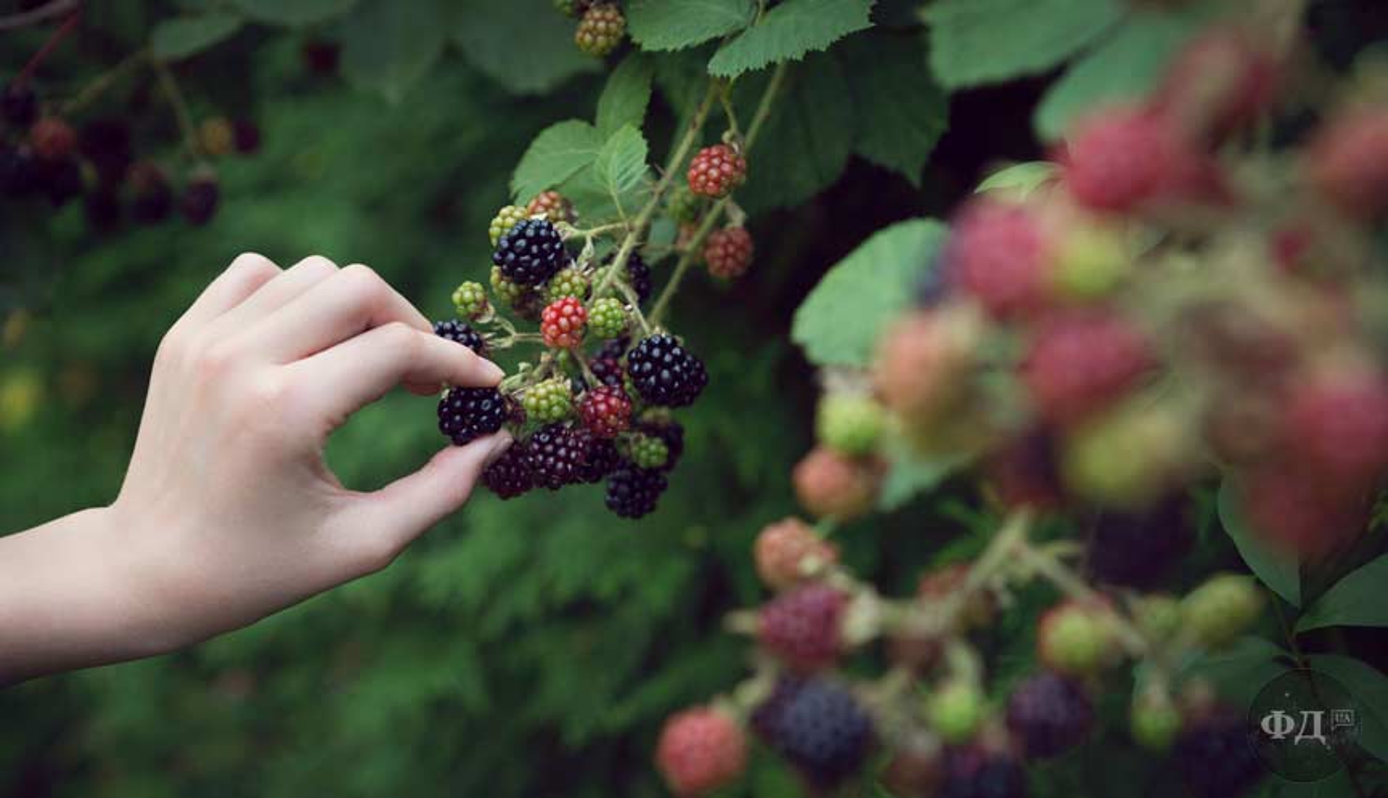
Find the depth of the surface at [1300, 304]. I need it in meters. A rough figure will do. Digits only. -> 0.21
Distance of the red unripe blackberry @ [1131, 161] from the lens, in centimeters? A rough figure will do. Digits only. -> 22
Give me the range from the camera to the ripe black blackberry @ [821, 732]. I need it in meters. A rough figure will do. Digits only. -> 0.25
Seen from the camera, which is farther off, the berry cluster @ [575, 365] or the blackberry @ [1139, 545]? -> berry cluster
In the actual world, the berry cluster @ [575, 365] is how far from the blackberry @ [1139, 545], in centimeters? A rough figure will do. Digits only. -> 16
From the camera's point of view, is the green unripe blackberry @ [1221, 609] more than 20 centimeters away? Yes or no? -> Yes.
